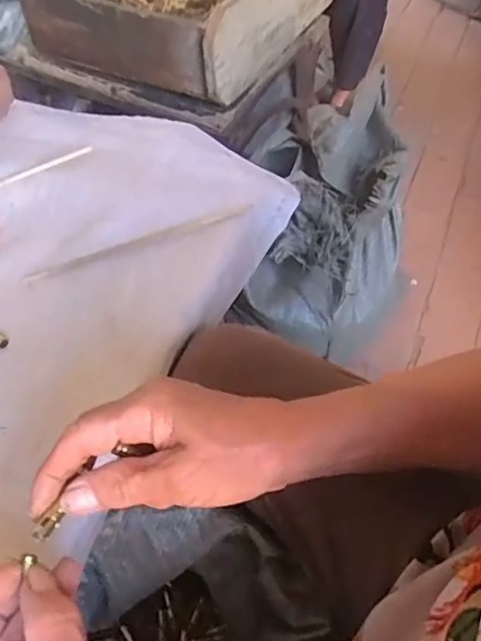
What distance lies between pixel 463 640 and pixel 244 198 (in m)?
0.41

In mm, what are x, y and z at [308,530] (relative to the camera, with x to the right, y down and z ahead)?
(52, 159, 438)

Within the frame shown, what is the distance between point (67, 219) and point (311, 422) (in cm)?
35.9

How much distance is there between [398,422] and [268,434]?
0.08 meters

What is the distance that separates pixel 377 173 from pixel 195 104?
0.35 metres

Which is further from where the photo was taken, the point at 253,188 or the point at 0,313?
the point at 253,188

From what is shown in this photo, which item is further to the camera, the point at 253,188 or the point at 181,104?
the point at 181,104

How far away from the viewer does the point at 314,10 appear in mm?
1111

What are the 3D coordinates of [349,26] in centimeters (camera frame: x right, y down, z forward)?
(24.7, -67.1, 128.9)

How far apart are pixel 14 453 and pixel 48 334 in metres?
0.10

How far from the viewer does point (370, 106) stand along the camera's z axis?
769 millimetres

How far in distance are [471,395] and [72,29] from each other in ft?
3.02

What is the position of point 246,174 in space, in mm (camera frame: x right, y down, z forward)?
(7, -152, 602)

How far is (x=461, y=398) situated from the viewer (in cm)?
32.6

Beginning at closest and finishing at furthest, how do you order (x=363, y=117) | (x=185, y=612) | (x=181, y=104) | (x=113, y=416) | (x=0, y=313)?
1. (x=113, y=416)
2. (x=0, y=313)
3. (x=185, y=612)
4. (x=363, y=117)
5. (x=181, y=104)

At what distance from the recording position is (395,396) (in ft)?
1.07

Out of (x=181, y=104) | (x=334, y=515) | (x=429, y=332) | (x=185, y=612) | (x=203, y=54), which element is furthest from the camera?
(x=429, y=332)

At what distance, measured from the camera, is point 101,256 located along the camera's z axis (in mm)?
526

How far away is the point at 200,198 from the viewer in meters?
0.56

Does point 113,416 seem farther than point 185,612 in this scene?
No

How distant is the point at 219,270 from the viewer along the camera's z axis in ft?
1.73

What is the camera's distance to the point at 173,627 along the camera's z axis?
565mm

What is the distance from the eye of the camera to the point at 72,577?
0.29 m
